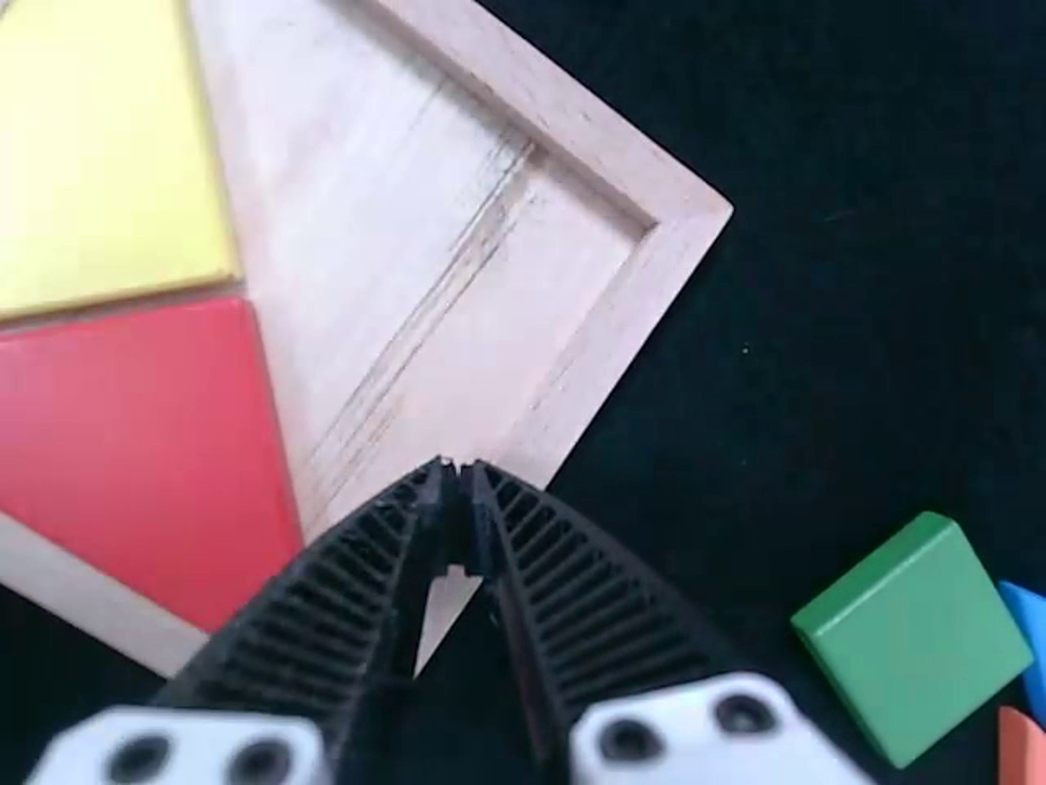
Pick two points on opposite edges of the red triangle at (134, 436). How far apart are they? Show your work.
Actual size: about 4.9 cm
Opposite edges: (113, 314), (165, 607)
Apparent size = sqrt((165 - 113)^2 + (607 - 314)^2) = 298 px
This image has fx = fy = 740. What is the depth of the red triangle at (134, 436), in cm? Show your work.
Distance = focal length * actual size / apparent size = 740 * 4.9 / 298 = 12.2 cm
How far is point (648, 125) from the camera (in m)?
0.137
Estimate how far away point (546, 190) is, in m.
0.134
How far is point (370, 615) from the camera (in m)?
0.090
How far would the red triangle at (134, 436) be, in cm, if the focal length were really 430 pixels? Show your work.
Distance = focal length * actual size / apparent size = 430 * 4.9 / 298 = 7.1 cm
